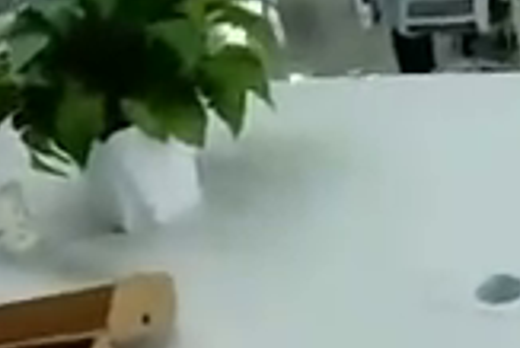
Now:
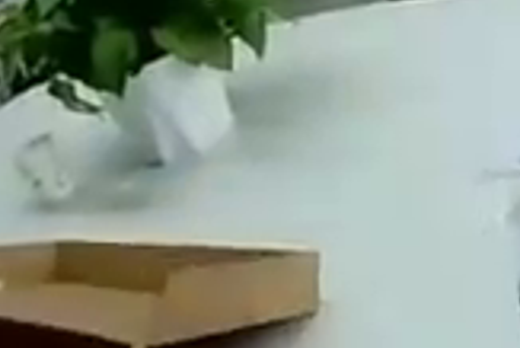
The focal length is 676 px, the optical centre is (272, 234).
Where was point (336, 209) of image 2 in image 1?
[282, 320]
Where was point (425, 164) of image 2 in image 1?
[381, 281]
